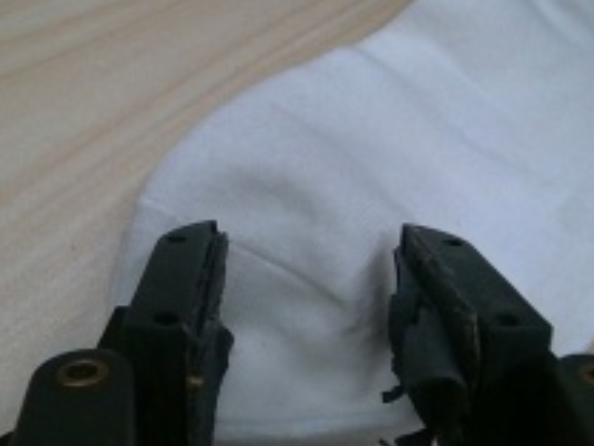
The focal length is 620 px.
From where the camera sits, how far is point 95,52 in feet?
0.48

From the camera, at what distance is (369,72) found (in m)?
0.13

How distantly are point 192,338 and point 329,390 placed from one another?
0.03 m

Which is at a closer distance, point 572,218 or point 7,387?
point 7,387

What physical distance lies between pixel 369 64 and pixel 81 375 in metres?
0.09

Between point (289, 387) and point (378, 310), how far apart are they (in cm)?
1.8

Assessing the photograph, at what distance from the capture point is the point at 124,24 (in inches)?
5.98

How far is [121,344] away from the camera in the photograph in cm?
7.0

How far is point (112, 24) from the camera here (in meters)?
0.15

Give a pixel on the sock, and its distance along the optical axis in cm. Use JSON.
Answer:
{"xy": [452, 144], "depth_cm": 12.9}

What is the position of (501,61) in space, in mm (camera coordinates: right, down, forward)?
(48, -38, 153)

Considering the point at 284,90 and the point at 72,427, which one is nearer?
the point at 72,427

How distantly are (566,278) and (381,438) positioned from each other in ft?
0.16

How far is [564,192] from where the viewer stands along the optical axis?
0.13m

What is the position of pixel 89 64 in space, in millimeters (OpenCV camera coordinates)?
(-48, -37, 143)

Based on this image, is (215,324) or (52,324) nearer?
(215,324)

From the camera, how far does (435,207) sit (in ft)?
0.38

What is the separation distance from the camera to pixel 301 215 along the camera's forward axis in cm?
9.5
